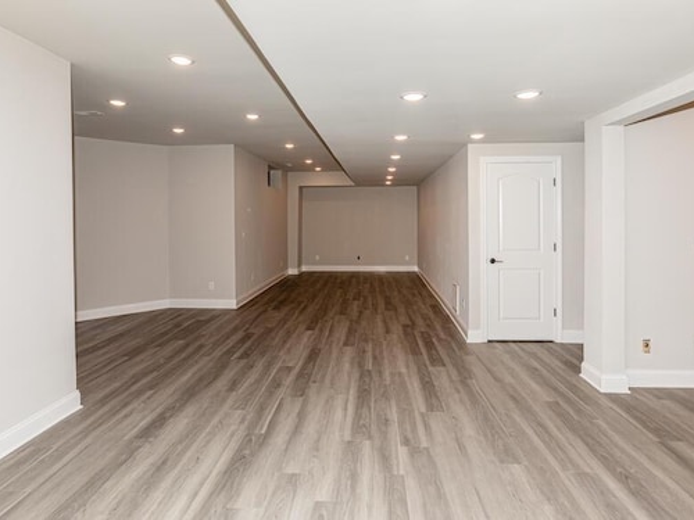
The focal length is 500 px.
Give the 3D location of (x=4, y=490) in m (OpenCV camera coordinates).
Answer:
(-1.71, 1.15, 2.54)

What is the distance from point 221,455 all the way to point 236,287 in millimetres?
5134

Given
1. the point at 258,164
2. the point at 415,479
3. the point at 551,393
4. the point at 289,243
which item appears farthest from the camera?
the point at 289,243

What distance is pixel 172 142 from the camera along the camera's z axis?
7271mm

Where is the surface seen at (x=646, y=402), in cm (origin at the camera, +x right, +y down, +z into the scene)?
(225, 108, 377)

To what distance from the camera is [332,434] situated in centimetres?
320

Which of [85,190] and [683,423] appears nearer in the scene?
[683,423]

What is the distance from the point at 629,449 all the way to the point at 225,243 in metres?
6.11

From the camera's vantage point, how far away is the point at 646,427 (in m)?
3.29

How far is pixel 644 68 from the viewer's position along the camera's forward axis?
9.71ft

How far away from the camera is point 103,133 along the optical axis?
660cm

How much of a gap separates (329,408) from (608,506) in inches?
74.3

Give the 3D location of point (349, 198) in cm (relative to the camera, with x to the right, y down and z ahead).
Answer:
(6, -165, 1366)

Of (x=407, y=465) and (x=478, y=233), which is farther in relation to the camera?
(x=478, y=233)

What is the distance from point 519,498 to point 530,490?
111mm

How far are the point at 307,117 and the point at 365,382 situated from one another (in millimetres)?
2296

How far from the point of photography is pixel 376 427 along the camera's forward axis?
3.30 metres

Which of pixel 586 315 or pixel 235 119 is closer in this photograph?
pixel 586 315

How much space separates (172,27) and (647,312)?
4075mm

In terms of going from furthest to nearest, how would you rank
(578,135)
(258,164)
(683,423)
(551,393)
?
1. (258,164)
2. (578,135)
3. (551,393)
4. (683,423)

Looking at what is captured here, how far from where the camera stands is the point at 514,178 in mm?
5752

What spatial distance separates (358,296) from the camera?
9350 millimetres

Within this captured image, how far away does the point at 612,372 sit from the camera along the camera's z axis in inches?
160
